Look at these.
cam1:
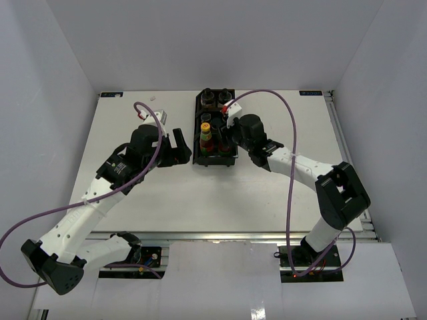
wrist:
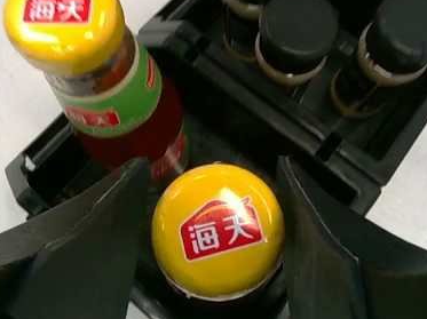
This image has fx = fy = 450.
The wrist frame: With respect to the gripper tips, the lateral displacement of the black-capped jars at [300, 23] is 4.0 cm to the right.
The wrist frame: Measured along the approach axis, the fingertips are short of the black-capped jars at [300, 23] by 9.7 cm.
